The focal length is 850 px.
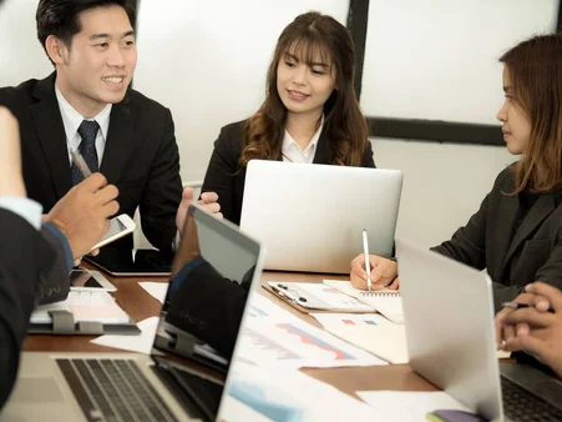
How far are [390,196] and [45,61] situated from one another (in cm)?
208

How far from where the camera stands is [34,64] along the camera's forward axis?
386 centimetres

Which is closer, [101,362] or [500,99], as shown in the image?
[101,362]

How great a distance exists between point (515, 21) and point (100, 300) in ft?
10.9

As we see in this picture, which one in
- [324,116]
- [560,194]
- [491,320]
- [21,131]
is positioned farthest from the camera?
[324,116]

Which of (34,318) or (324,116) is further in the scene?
(324,116)

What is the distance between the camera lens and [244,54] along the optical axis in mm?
4161

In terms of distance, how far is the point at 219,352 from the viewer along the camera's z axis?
1206 millimetres

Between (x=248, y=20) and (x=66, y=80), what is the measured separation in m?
1.45

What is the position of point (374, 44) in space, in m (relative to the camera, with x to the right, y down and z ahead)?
(0.48, -0.85, 4.34)

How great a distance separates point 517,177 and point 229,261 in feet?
4.68

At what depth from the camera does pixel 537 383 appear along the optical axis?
1.57 metres

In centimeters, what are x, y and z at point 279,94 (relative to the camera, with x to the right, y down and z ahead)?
(0, -45, 326)

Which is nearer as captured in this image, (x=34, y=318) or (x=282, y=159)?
(x=34, y=318)

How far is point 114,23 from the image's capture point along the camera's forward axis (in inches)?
115

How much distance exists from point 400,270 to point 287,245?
82cm

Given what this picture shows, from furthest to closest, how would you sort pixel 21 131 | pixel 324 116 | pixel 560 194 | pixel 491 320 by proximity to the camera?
1. pixel 324 116
2. pixel 21 131
3. pixel 560 194
4. pixel 491 320

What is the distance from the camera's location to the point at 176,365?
1.34 metres

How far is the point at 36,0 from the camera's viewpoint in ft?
12.6

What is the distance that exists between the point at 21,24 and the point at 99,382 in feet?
9.42

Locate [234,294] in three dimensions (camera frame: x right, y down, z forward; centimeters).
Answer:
(-7, 12, 122)

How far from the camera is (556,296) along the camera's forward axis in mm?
1525

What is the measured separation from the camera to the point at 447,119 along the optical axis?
4520mm
